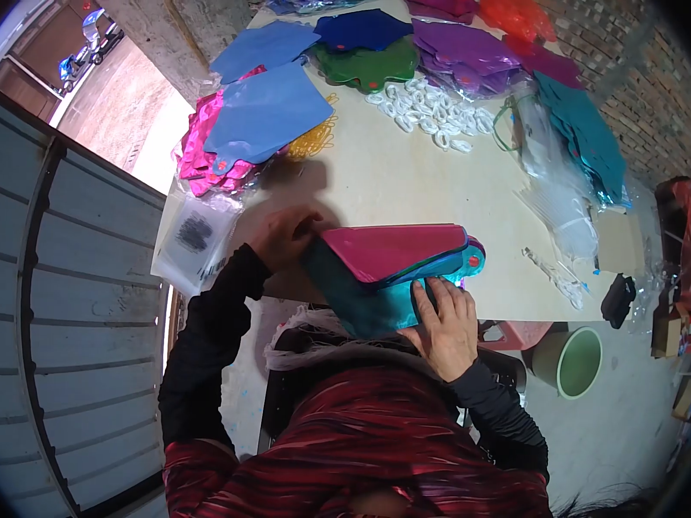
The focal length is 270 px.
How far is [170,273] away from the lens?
1.323 ft

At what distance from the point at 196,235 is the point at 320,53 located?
0.447m

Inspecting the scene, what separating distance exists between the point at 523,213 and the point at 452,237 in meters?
0.151

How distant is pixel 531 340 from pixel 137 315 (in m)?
1.651

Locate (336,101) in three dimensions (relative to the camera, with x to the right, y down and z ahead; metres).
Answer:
(-0.015, -0.293, 0.431)

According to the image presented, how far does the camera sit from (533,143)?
1.129 ft

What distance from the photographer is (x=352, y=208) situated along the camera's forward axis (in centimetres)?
39.1

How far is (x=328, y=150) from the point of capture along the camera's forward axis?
414mm

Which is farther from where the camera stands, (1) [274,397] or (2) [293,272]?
(1) [274,397]

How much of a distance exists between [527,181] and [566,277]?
17.9 centimetres

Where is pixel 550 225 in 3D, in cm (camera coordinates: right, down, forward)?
(34.5, -5.5, 34.5)

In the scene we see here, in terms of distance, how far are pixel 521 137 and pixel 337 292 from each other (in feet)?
1.437

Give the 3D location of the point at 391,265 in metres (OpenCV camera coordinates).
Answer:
(0.059, 0.009, 0.341)

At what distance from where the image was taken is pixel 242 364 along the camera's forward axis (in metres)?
1.233

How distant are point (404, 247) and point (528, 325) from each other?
577 mm

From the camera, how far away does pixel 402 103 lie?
406mm

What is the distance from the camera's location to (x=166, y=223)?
0.424 meters

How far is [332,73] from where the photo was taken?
411 millimetres

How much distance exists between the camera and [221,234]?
15.79 inches

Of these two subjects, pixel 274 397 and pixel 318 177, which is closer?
pixel 318 177
